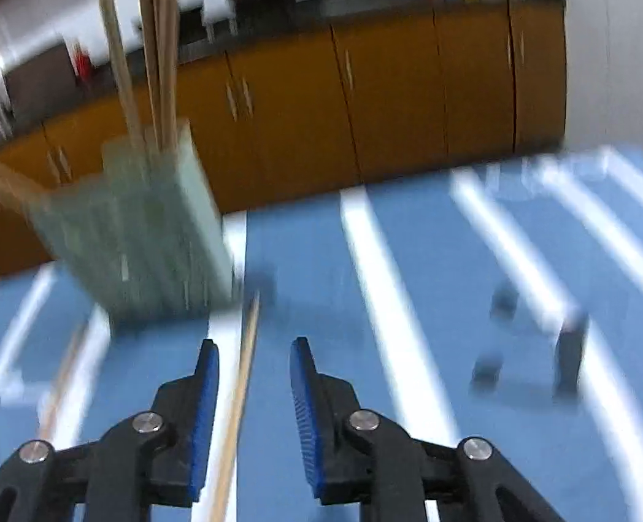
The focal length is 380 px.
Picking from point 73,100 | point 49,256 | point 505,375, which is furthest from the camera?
point 49,256

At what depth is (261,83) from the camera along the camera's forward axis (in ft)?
4.055

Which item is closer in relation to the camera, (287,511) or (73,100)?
(287,511)

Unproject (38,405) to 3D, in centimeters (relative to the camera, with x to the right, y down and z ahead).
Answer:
(-24.6, 13.3, 24.8)

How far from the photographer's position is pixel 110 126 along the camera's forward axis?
3.887 feet

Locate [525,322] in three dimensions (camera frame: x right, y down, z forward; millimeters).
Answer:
(159, 46, 257)

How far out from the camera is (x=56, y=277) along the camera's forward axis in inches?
15.71

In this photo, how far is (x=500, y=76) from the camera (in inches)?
54.13

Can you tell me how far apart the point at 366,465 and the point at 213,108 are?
138.1 cm

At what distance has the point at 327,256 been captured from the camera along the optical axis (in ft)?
1.157

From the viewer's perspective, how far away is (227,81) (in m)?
1.206

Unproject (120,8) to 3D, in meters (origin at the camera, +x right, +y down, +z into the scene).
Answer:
(-0.912, -1.249, 1.333)

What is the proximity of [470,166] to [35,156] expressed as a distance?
1893 millimetres

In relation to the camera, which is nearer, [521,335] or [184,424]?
[184,424]

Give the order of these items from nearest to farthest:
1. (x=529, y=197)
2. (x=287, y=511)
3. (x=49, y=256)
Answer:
(x=287, y=511), (x=529, y=197), (x=49, y=256)

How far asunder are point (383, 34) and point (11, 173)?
5.283 feet

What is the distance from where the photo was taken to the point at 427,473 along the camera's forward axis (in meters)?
0.069

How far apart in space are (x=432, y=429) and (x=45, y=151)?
1581 mm

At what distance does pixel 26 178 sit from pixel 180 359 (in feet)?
4.890

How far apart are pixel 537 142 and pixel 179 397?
6.566ft

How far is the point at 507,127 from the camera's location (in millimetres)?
1530

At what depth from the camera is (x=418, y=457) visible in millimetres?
69
